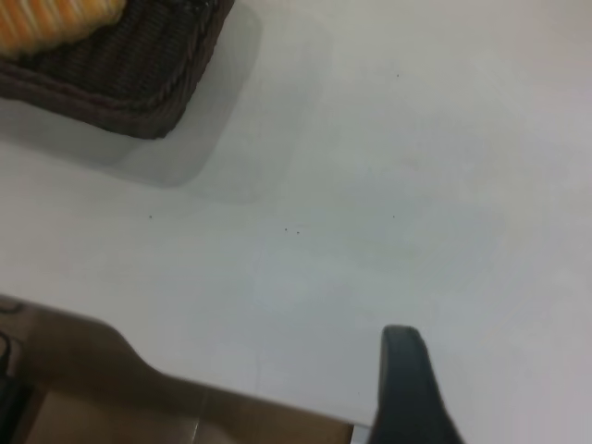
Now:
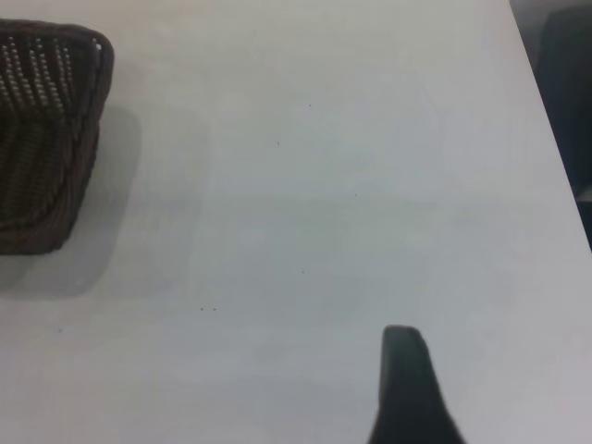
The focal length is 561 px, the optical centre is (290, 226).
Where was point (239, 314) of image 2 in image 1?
[321, 241]
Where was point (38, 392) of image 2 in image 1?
[122, 269]
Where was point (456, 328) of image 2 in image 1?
[541, 308]
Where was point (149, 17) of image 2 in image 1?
out of view
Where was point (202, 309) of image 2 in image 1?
[286, 228]
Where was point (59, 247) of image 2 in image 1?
[164, 136]
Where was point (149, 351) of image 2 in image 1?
[229, 256]
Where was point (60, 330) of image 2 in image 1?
[151, 216]
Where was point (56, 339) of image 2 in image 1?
[147, 223]
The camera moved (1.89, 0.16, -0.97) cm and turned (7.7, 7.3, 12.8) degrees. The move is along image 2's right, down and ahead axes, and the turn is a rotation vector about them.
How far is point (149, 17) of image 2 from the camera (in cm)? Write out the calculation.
Match in image 1: out of view, so can't triangulate
Estimated depth ≈ 62.4 cm
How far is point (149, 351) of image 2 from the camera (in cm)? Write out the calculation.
Match in image 1: (229, 256)
Lens distortion: small
With the camera's turn undone = (229, 256) rotated by (-7.7, -7.3, -12.8) degrees = (171, 355)
Parallax in x = 171 - 149 = 22 px
Pixels from centre = 171 - 290 = -119 px
Depth = (focal length · move right - pixels from centre · move ahead) / parallax = (561 · 1.89 - (-119) · (-0.97)) / 22 = (1060.29 - 115.43) / 22 = 944.86 / 22 = 42.9 cm
